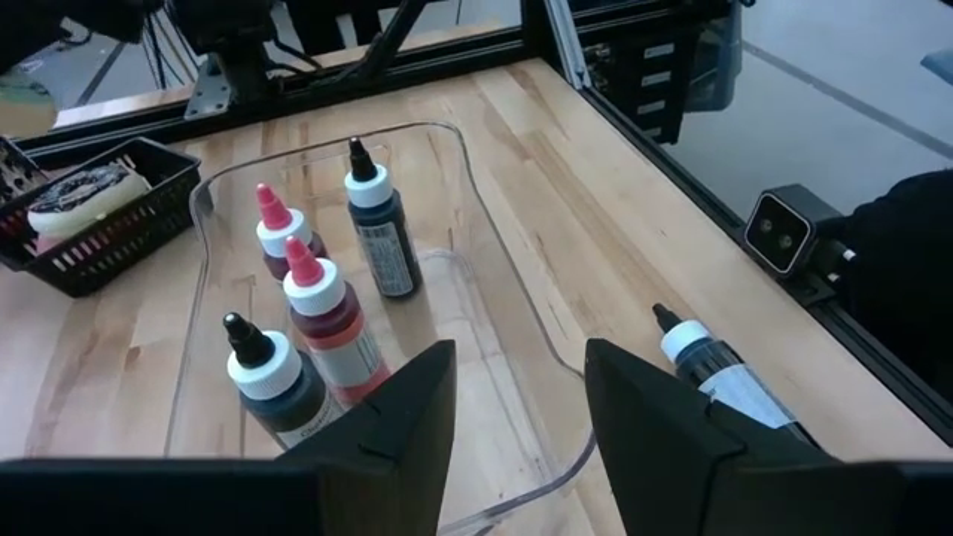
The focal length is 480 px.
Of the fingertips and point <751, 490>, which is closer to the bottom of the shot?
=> Point <751, 490> is nearer the bottom of the shot than the fingertips.
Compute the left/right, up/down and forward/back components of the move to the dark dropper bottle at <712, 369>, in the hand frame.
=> 11.2 cm to the right, 8.0 cm down and 12.6 cm forward to get there.
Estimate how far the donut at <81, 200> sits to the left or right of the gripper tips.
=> Estimate: 34.0 cm to the left.
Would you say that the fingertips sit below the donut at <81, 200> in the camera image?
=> Yes.
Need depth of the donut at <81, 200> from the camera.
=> That's 39.2 cm.
